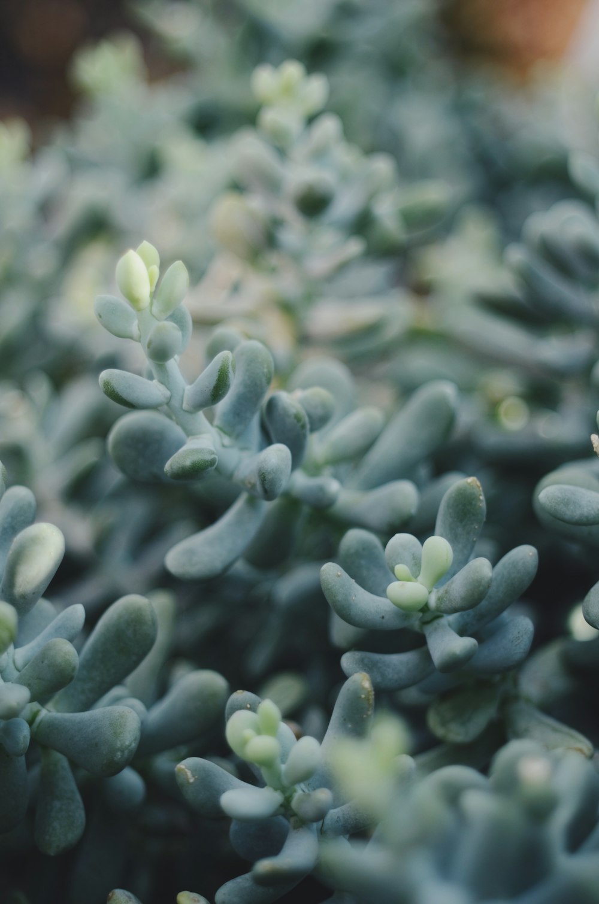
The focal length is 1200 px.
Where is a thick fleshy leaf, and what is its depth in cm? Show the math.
Pixel: (111, 652)
Edge pixels: (66, 712), (148, 600)
Size in the image = √((148 - 66)² + (712 - 600)²) = 139 px
True size ≈ 3.1 cm
Depth = focal length × true size / size in the image = 1200 × 3.1 / 139 = 26.8 cm
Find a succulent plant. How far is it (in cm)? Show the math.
Pixel: (433, 602)
Edge pixels: (327, 564), (531, 636)
Size in the image = √((531 - 327)² + (636 - 564)²) = 216 px
True size ≈ 4.7 cm
Depth = focal length × true size / size in the image = 1200 × 4.7 / 216 = 26.1 cm
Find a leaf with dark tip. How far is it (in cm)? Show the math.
Pixel: (460, 521)
Edge pixels: (443, 583), (468, 478)
Size in the image = √((468 - 443)² + (583 - 478)²) = 108 px
True size ≈ 2.4 cm
Depth = focal length × true size / size in the image = 1200 × 2.4 / 108 = 26.7 cm
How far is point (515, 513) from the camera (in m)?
0.34
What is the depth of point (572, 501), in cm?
25.6
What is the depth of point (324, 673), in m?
0.33
